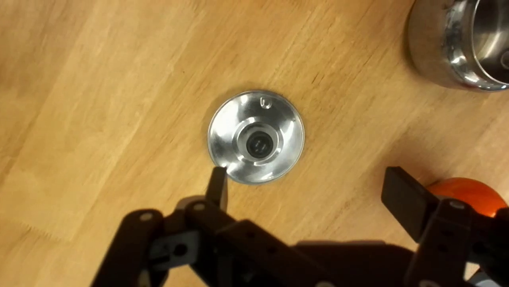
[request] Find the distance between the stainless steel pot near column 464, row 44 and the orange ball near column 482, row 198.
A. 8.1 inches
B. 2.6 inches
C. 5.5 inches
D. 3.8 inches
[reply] C.
